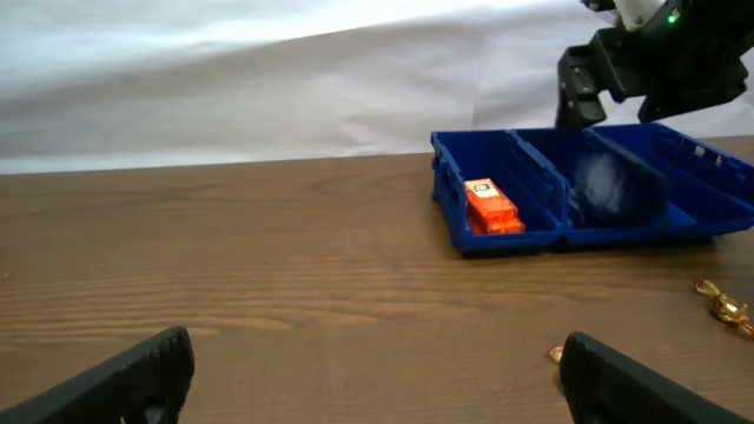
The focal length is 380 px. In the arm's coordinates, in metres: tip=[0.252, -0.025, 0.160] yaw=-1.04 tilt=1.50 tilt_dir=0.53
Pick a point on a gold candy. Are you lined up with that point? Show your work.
Gold candy: at (728, 310)
Going straight down, the gripper lands: below the picture
Offset right in the picture ~ 0.280 m
Offset up in the picture ~ 0.179 m
Picture right, in the arm's axes = (cos(yaw), sin(yaw)) = (cos(-1.04), sin(-1.04)) = (0.506, -0.862)
Picture up, in the arm's axes = (-sin(yaw), cos(yaw)) = (0.862, 0.506)
Move = offset right * picture right + offset up * picture up = 0.280 * (0.506, -0.862) + 0.179 * (0.862, 0.506) = (0.296, -0.151) m
Goal = tip + move = (0.252, -0.025) + (0.296, -0.151) = (0.548, -0.176) m
Distance to move = sqrt(0.296**2 + (-0.151)**2) = 0.332 m
Lined up (within 0.02 m)? 0.332 >= 0.02, so no
